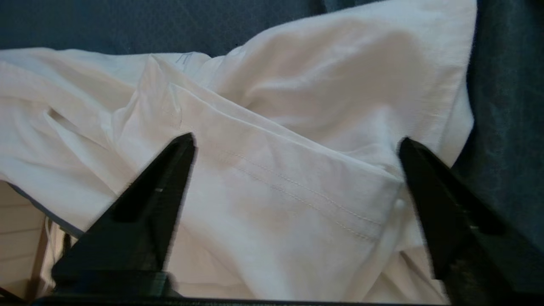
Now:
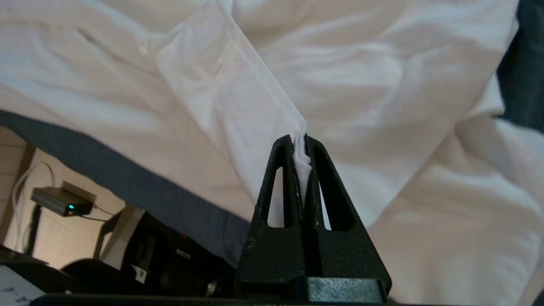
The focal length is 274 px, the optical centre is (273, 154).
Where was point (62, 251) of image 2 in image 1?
hidden
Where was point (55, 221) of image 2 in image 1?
hidden
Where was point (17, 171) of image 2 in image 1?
hidden
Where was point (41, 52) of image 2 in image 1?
[22, 129]
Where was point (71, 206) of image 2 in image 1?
hidden
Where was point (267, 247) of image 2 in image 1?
on the gripper
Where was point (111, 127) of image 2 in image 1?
[78, 213]
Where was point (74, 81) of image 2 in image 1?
[50, 159]
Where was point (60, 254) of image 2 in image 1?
hidden
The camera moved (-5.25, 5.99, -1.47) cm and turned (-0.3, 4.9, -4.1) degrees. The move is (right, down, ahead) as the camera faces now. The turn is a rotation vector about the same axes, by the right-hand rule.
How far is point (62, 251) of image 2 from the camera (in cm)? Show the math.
Same point in image 1: hidden, so can't triangulate
Depth by eye ≈ 112.0 cm
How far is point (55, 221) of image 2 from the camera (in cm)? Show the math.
Same point in image 1: hidden, so can't triangulate
Depth by eye ≈ 115.0 cm
